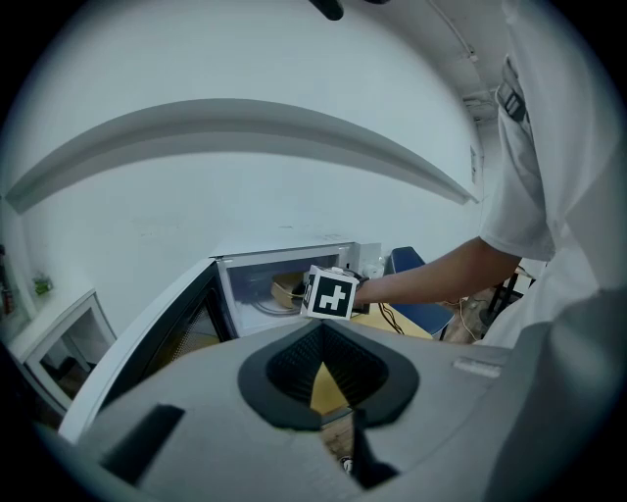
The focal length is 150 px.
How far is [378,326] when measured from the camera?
1.406 feet

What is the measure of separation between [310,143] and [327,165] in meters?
0.143

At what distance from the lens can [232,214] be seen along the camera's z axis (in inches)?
23.57

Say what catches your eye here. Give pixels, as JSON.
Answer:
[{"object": "container", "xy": [286, 289]}]

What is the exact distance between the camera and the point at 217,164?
20.48 inches

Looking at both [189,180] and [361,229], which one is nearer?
[189,180]

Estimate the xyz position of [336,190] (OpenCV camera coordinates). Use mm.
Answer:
(111, -320, 770)

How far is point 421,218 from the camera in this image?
1.157 m

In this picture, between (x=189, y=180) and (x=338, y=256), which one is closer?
(x=338, y=256)

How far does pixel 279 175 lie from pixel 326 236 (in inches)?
16.16

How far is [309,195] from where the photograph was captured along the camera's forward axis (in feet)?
2.355

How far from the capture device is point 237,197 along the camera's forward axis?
0.591m

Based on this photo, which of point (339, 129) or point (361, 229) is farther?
point (361, 229)

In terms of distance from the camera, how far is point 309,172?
688mm

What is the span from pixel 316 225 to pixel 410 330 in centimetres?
61.9

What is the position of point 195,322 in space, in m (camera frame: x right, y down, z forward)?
(-0.188, 0.113, 0.178)

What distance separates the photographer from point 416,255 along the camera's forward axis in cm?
110.1

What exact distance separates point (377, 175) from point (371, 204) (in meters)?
0.201
